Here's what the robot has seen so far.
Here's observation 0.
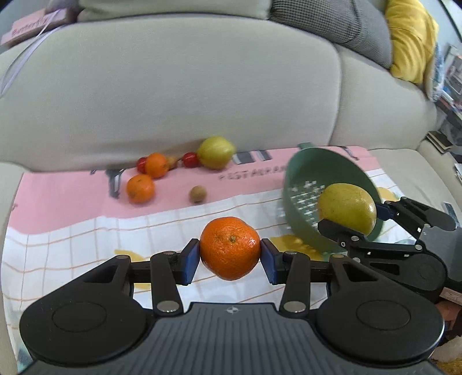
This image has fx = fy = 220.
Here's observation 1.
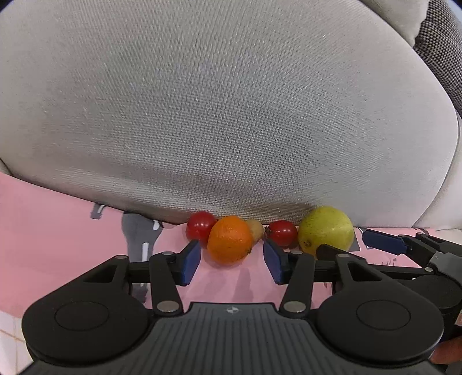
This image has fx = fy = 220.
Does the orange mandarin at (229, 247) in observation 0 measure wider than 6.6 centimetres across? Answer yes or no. no
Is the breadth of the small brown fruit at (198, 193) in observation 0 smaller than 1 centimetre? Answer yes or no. no
